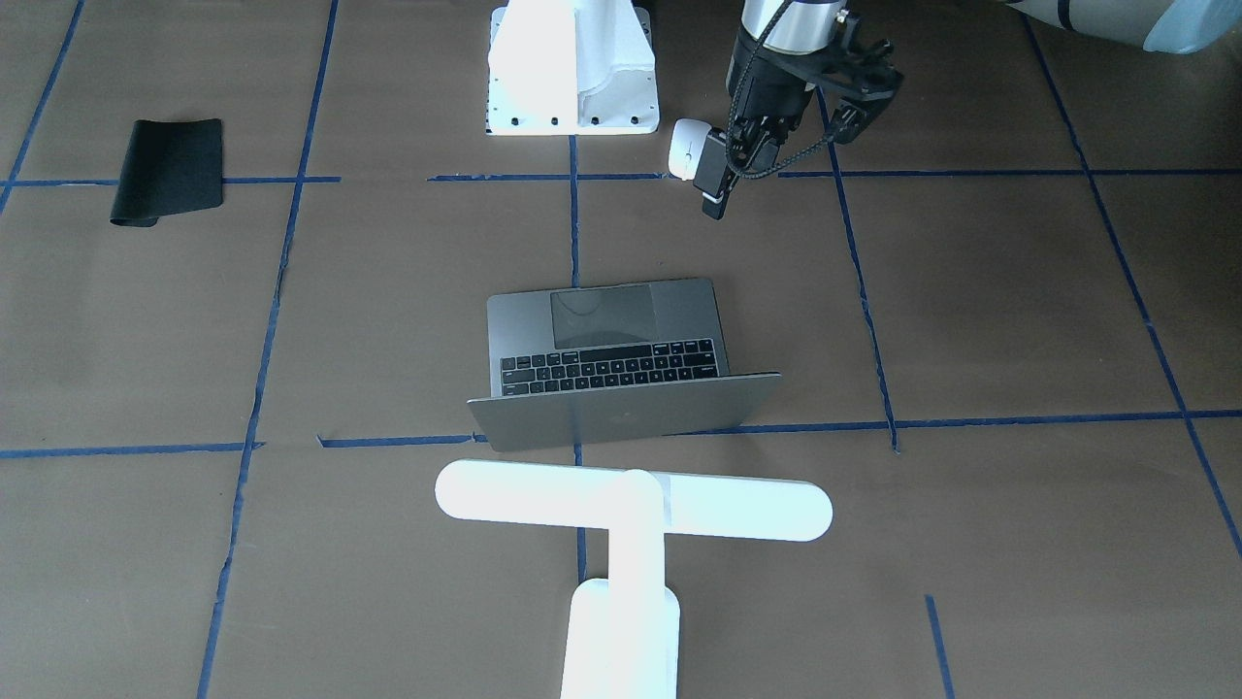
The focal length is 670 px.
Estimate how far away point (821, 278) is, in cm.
94.9
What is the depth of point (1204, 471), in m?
0.850
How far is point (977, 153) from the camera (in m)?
1.059
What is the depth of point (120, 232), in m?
0.927
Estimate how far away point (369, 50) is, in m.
1.079
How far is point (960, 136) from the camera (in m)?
1.065
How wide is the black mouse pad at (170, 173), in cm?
14.0
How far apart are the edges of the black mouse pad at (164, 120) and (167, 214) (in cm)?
16.1
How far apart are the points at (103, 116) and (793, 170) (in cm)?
104.4
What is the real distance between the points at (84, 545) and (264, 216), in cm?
46.5
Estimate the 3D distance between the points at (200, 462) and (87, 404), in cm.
16.7
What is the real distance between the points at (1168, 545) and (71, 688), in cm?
125.1
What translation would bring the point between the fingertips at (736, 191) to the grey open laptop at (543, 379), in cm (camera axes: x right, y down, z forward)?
-21.6, 19.5, 17.6
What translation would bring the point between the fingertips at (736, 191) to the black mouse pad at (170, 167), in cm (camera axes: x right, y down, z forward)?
-77.1, -10.7, 29.4
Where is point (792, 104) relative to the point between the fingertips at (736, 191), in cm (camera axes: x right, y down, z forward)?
2.5, -4.2, -12.3
